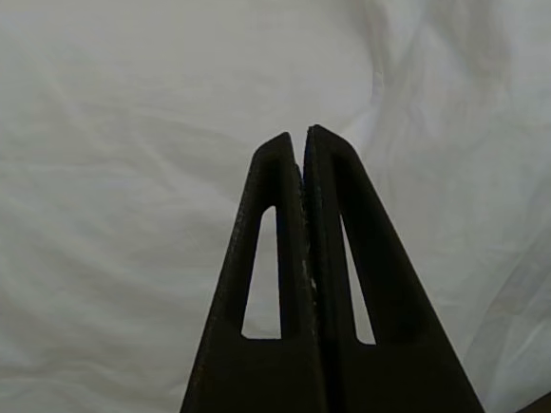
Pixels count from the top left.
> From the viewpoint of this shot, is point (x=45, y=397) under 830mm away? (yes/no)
yes
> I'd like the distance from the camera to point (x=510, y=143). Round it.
36cm
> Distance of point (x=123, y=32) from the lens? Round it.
43cm
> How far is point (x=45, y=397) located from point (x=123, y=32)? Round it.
28cm
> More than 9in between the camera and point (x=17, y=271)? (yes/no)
yes
